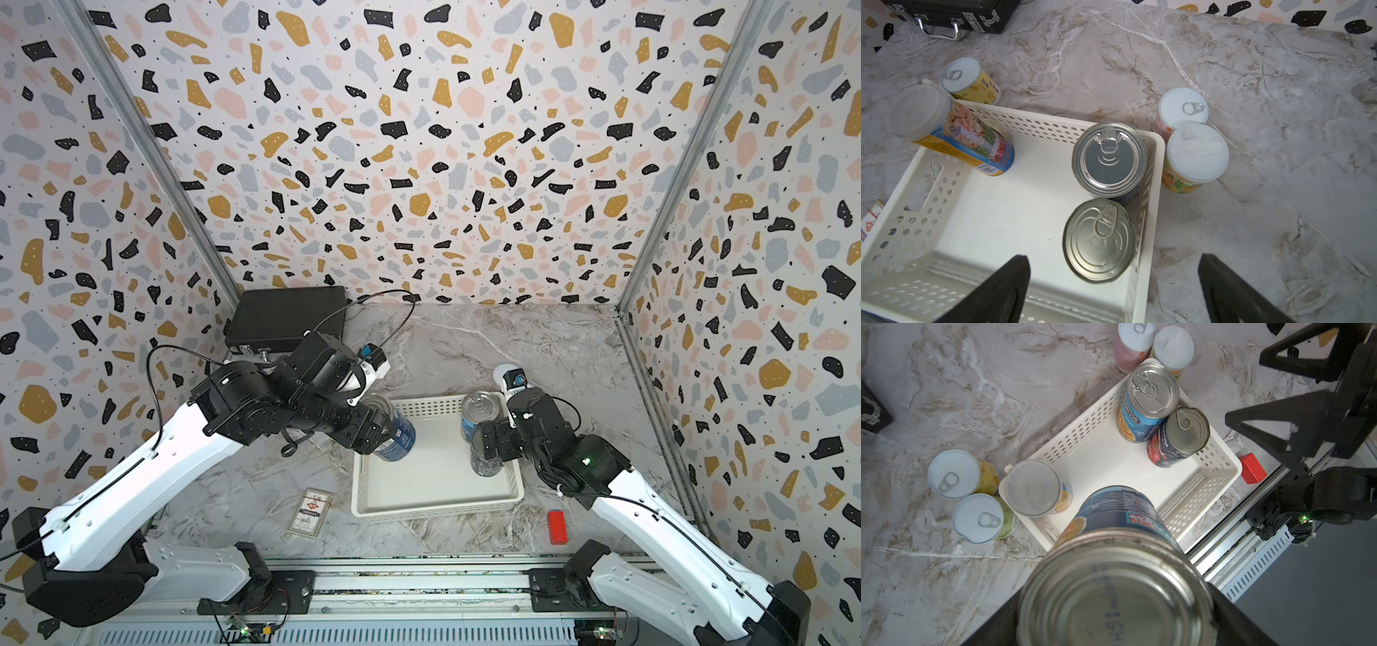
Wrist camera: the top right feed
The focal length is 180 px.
The pale-lidded yellow can at (953,131) sits 0.245 meters from the gripper's fingertips.
The forward distance from the fingertips along the tool axis to the dark tin at (1098,241) is 0.065 meters.
For the fingers to line up with the blue-labelled tin at (1109,156), the hand should shift 0.009 meters left.
Ignoring sideways offset, the white basket at (1151,195) is ahead of the fingertips along the approach axis by 0.113 meters.
To center on the dark tin at (1098,241), the arm must translate left.
With the gripper as reference, the white basket at (1151,195) sits to the right.
To be level with the blue-labelled tin at (1109,156), the gripper must still advance 0.125 meters.
